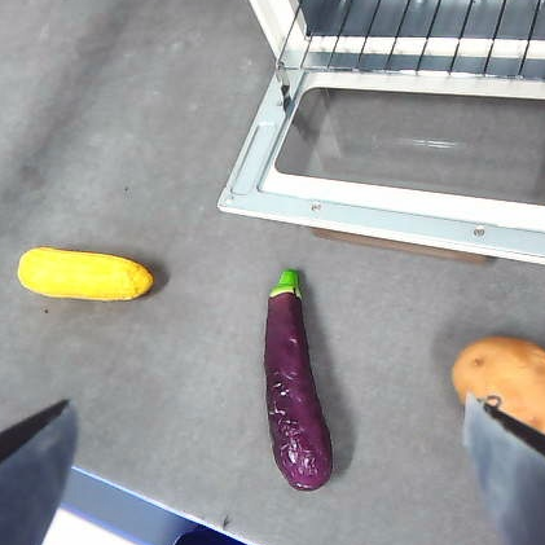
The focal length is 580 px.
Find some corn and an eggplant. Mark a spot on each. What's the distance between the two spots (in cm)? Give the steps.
Corn: pixel (84, 272), depth ≈ 49.5 cm
Eggplant: pixel (294, 382), depth ≈ 40.7 cm
Gap in the image plane ≈ 19.3 cm
Depth gap = 49.5 - 40.7 = 8.8 cm
Total distance = sqrt(gap in the image plane^2 + depth gap^2) = sqrt(19.3^2 + 8.8^2) = 21.2 cm
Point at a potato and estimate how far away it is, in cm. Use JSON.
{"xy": [523, 392], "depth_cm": 34.1}
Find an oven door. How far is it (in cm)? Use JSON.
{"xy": [436, 162], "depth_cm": 47.8}
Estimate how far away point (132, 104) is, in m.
0.608
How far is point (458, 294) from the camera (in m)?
0.432
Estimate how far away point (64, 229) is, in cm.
57.5
